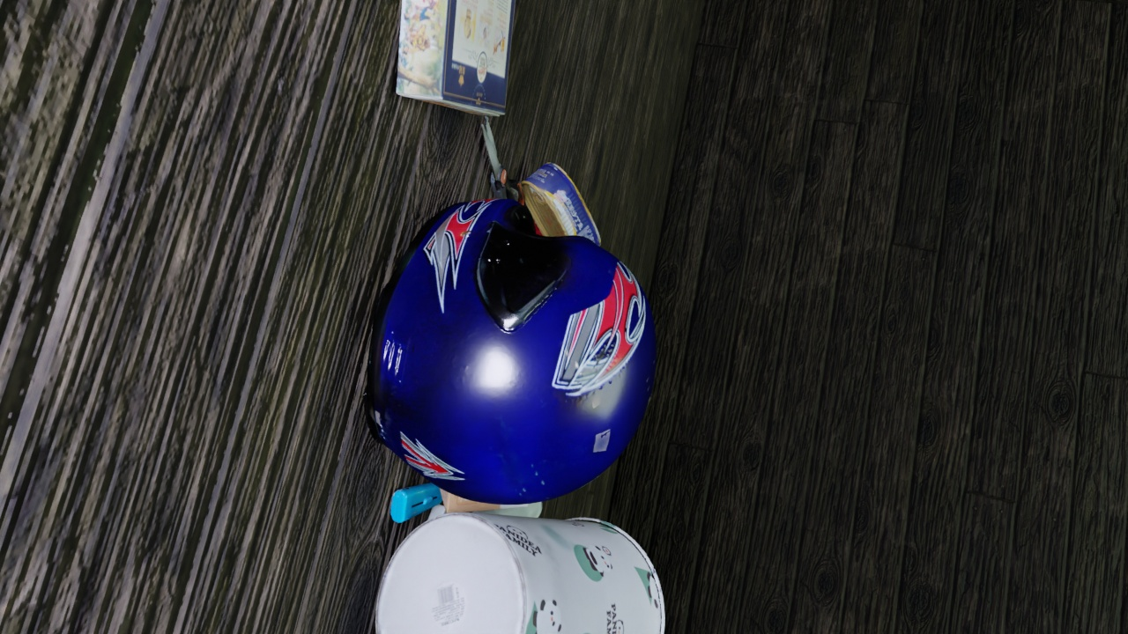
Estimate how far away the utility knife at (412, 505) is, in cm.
89.4
